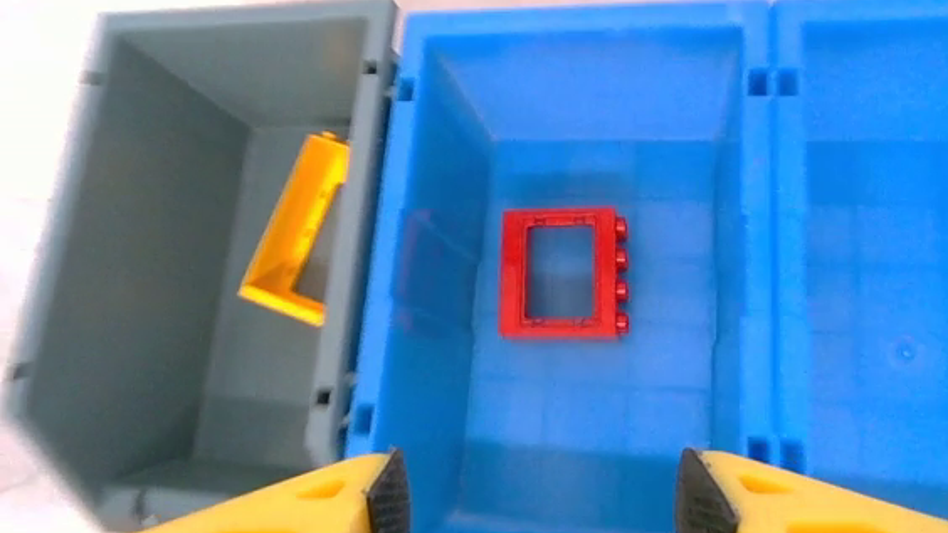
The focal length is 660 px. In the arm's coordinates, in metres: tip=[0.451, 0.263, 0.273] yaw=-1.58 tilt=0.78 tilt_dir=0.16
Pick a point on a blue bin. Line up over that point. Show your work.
Blue bin: pixel (757, 219)
Where the gripper would land: (624, 456)
Gap right in the image ≈ 0.057 m
Gap up in the image ≈ 0.083 m
Image right, in the arm's axes = (cos(yaw), sin(yaw)) = (cos(-1.58), sin(-1.58)) = (-0.009, -1.000)
Image up, in the arm's axes = (-sin(yaw), cos(yaw)) = (1.000, -0.009)
Move = gap right × image right + gap up × image up = 0.057 × (-0.009, -1.000) + 0.083 × (1.000, -0.009) = (0.082, -0.058) m
New position = tip + move = (0.451, 0.263) + (0.082, -0.058) = (0.533, 0.205) m
Distance to move = √(0.082² + (-0.058)²) = 0.100 m
Lined up before the move (within 0.02 m)? 0.100 ≥ 0.02, so no
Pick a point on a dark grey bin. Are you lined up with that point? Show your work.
Dark grey bin: pixel (150, 168)
Where the gripper would land: (624, 456)
Gap right in the image ≈ -0.232 m
Gap up in the image ≈ 0.143 m
Image right, in the arm's axes = (cos(yaw), sin(yaw)) = (cos(-1.58), sin(-1.58)) = (-0.009, -1.000)
Image up, in the arm's axes = (-sin(yaw), cos(yaw)) = (1.000, -0.009)
Move = gap right × image right + gap up × image up = -0.232 × (-0.009, -1.000) + 0.143 × (1.000, -0.009) = (0.145, 0.231) m
New position = tip + move = (0.451, 0.263) + (0.145, 0.231) = (0.596, 0.494) m
Distance to move = √(0.145² + 0.231²) = 0.273 m
Lined up (within 0.02 m)? 0.273 ≥ 0.02, so no
